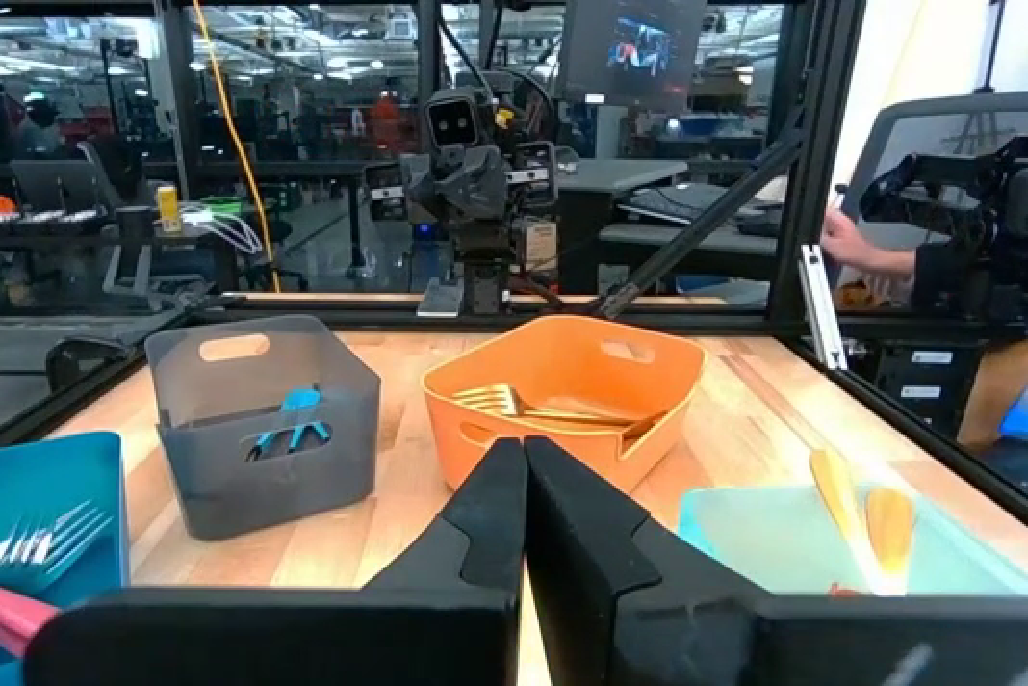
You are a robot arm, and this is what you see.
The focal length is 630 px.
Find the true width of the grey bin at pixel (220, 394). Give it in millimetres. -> 126 mm
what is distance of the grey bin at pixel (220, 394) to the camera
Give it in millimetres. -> 544 mm
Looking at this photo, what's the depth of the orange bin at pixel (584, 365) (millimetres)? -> 543 mm
